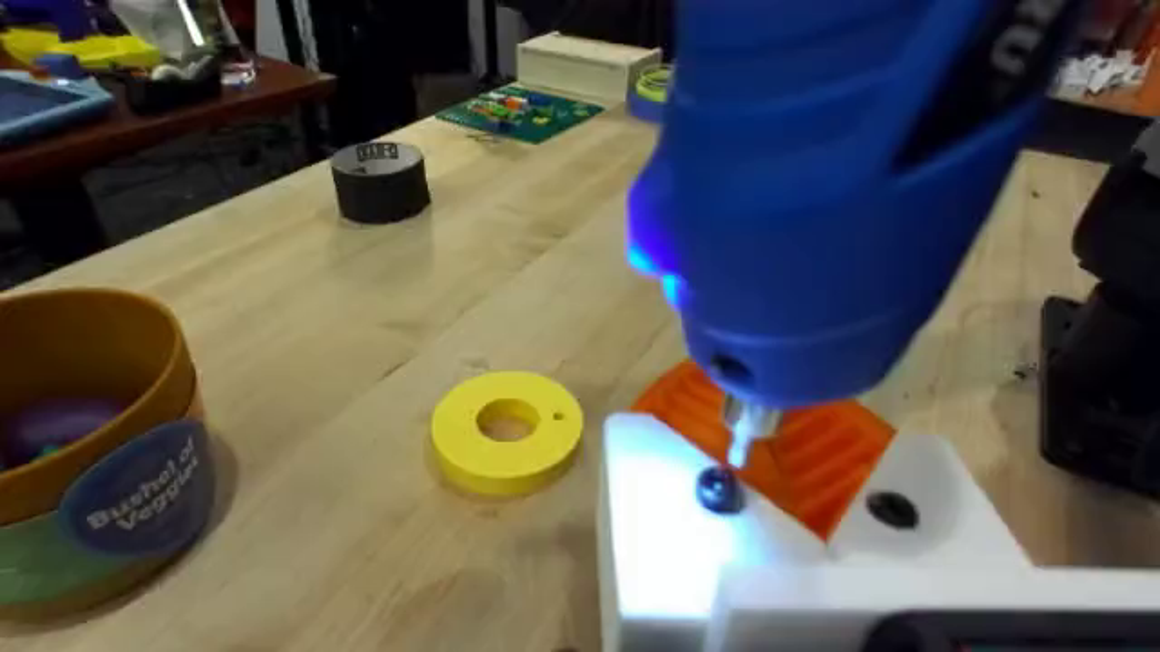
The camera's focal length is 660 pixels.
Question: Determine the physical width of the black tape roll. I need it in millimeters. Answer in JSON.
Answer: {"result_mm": 82}

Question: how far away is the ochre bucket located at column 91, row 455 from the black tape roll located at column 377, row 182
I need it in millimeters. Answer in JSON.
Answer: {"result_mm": 385}

